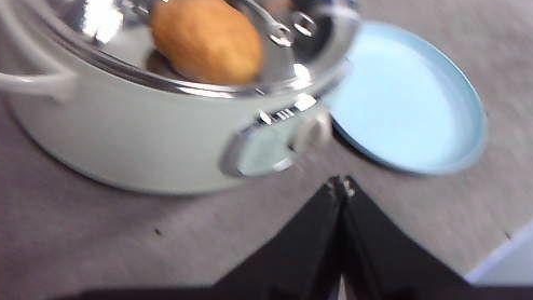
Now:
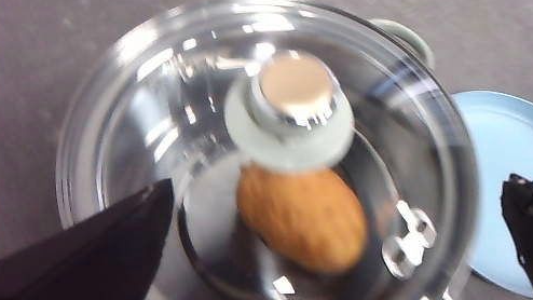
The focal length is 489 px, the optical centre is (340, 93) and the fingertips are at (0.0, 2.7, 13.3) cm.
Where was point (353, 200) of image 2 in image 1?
[254, 32]
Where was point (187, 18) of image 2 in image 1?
out of view
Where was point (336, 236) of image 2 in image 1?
[234, 51]
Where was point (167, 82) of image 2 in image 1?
out of view
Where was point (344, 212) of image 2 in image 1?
[245, 36]
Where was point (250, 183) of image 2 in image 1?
[167, 7]
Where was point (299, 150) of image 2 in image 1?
out of view
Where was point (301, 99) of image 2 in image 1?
out of view
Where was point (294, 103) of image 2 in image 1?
out of view
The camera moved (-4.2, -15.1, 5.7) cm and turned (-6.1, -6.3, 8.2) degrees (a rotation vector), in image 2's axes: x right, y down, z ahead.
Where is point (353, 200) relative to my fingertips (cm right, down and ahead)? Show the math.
Match in image 1: (254, 32)
Lens distortion: small
Corrected for the turn = (254, 32) rotated by (6.1, 6.3, -8.2) degrees = (296, -11)
Parallax in y = -11 - 200 = -211 px
Pixels from centre = -11 - 93 = -104 px
Depth = (focal length * move down - pixels from centre * move ahead) / parallax = (489 * (-15.1) - (-104) * 5.7) / (-211) = (-7383.9 - (-592.8)) / (-211) = -6791.1 / (-211) = 32.2 cm
Right of the camera = (x - centre x) * depth / focal length = (353 - 340) * 32.2 / 489 = 0.9 cm
Down from the camera = (y - centre y) * depth / focal length = (200 - 93) * 32.2 / 489 = 7.0 cm
From the fingertips = (right, down, depth) - fingertips = (0.9, 7.0, 32.2) - (0.0, 2.7, 13.3) = (0.9, 4.3, 18.9) cm
Between the fingers? no
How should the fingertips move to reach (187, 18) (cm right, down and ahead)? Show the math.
Match in image 1: out of view, so can't triangulate
Estimated depth ≈ 33.4 cm
Right of the camera = (x - centre x) * depth / focal length = (187 - 340) * 33.4 / 489 = -10.5 cm
Down from the camera = (y - centre y) * depth / focal length = (18 - 93) * 33.4 / 489 = -5.1 cm
From the fingertips = (right, down, depth) - fingertips = (-10.5, -5.1, 33.4) - (0.0, 2.7, 13.3) = (-10.5, -7.8, 20.1) cm
Between the fingers? no
